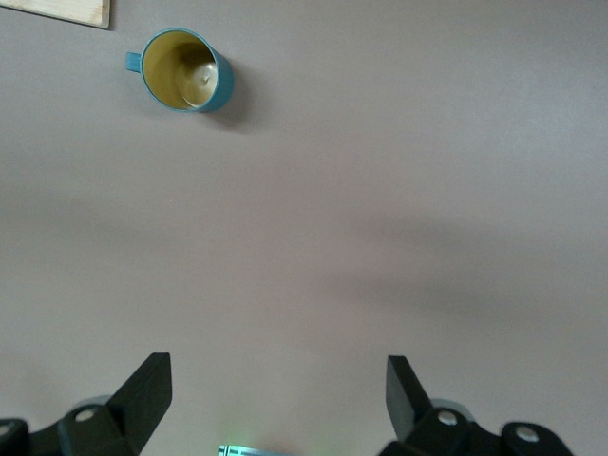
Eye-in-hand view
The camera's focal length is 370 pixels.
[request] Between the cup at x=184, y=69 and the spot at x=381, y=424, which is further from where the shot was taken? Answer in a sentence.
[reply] The spot at x=381, y=424 is further away.
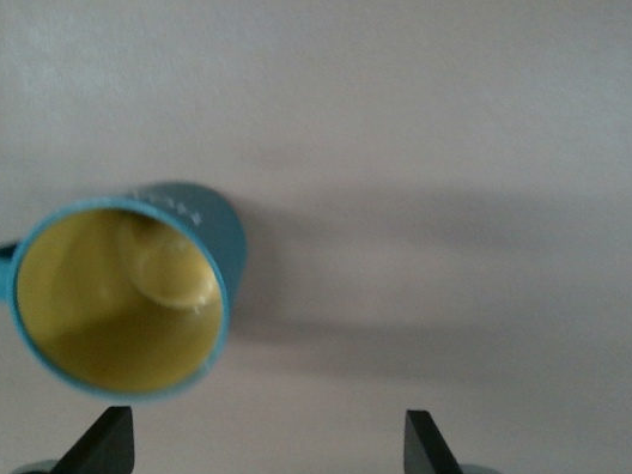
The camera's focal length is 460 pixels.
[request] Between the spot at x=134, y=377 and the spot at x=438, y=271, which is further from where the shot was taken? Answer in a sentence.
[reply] The spot at x=438, y=271 is further away.
